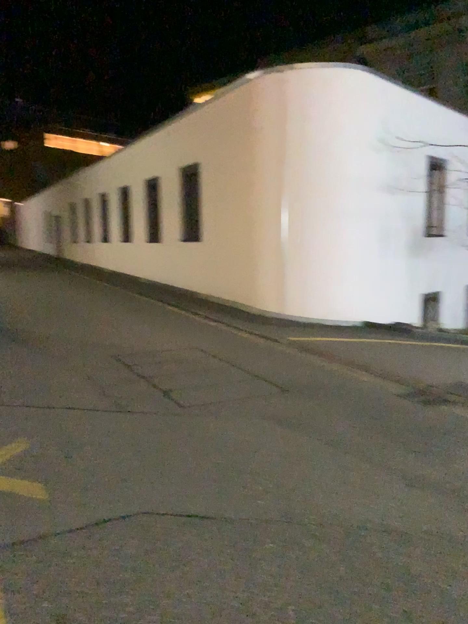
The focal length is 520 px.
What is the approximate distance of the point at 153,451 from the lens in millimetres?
3686

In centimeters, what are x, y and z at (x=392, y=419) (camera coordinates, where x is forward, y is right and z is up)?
(444, 136, -98)

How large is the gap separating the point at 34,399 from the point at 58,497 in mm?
1805

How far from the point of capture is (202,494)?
3.10 meters

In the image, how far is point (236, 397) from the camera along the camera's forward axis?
493cm

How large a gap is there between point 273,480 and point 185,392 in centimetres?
185

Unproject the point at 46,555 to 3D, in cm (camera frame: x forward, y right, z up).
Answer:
(249, -90, -120)

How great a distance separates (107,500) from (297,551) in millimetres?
1139

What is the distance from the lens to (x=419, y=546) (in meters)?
2.66

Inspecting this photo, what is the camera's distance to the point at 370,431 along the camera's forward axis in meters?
4.17

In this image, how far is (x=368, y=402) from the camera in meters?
4.88

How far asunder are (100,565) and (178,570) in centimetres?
37

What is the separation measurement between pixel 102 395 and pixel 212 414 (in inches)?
43.2

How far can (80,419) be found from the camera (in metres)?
4.23

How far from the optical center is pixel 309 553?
257 centimetres

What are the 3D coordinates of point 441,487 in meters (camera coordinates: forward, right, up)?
(3.29, 1.32, -1.15)

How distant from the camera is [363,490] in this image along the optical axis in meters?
3.21
